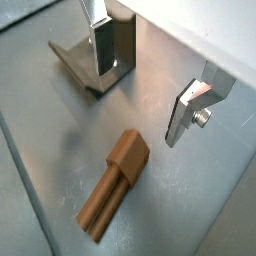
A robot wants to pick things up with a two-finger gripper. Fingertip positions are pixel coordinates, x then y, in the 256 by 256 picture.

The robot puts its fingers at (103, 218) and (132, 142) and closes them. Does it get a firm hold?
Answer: No

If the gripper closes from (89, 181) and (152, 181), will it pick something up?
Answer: Yes

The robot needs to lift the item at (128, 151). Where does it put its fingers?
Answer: [[92, 159], [145, 205]]

